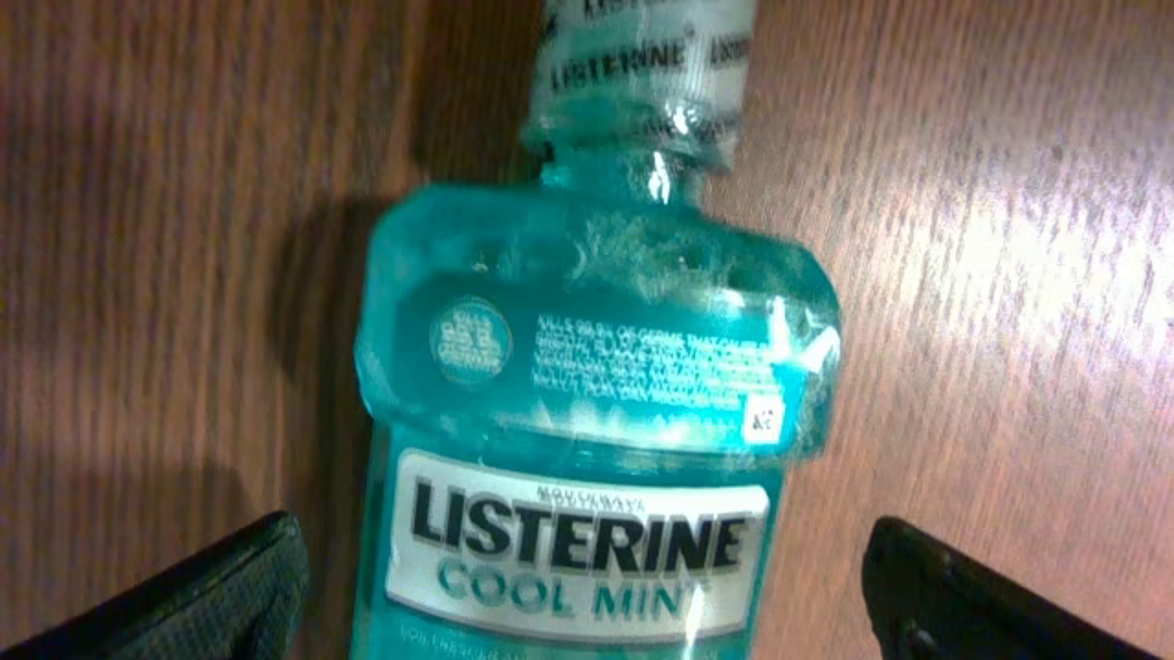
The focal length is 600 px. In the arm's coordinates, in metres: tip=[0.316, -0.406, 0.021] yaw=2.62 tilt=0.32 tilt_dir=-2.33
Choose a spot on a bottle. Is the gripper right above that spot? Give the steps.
Bottle: pixel (597, 345)
Where the gripper would land: (580, 546)
Gap right in the image ≈ 0.001 m
Gap up in the image ≈ 0.035 m
Image right, in the arm's axes = (cos(yaw), sin(yaw)) = (cos(2.62), sin(2.62)) = (-0.867, 0.498)
Image up, in the arm's axes = (-sin(yaw), cos(yaw)) = (-0.498, -0.867)
Move = gap right · image right + gap up · image up = 0.001 · (-0.867, 0.498) + 0.035 · (-0.498, -0.867) = (-0.018, -0.030) m
New position = tip + move = (0.316, -0.406) + (-0.018, -0.030) = (0.298, -0.436) m
Length of the move = √((-0.018)² + (-0.030)²) = 0.035 m
Lined up (within 0.02 m)? 0.035 ≥ 0.02, so no
